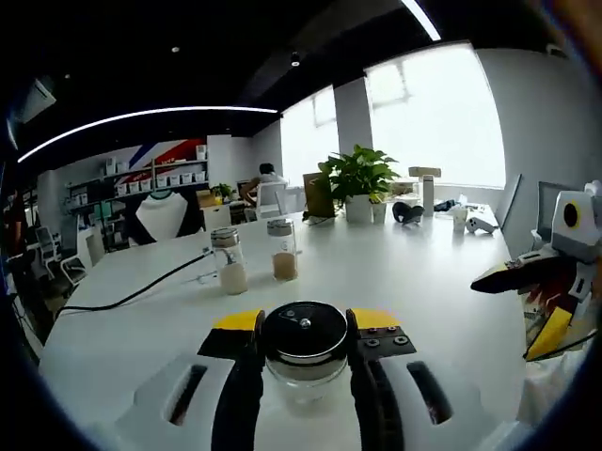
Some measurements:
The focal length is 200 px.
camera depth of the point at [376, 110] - 2.29 m
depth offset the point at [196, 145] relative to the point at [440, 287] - 3.90 m
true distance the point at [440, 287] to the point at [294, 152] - 3.91 m
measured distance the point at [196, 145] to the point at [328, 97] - 3.47 m
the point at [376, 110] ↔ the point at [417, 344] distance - 2.83 m
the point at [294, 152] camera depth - 3.85 m
